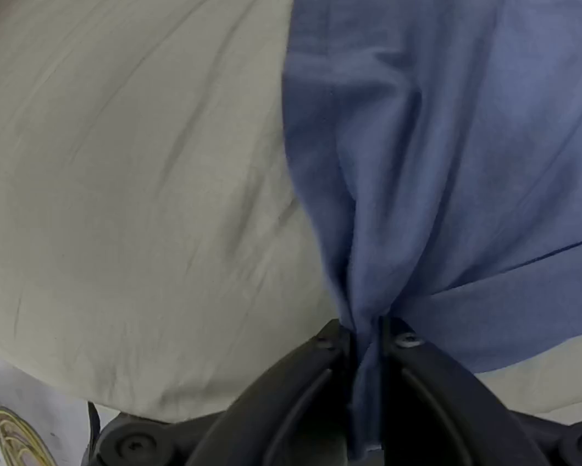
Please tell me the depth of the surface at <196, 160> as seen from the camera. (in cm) approx. 11.8 cm
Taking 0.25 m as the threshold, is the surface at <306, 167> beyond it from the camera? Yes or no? no
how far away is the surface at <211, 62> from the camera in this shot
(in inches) approx. 5.1 in
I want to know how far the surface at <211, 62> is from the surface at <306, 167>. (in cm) approx. 7.3 cm
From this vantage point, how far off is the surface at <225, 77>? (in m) approx. 0.127 m
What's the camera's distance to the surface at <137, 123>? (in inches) approx. 4.9 in
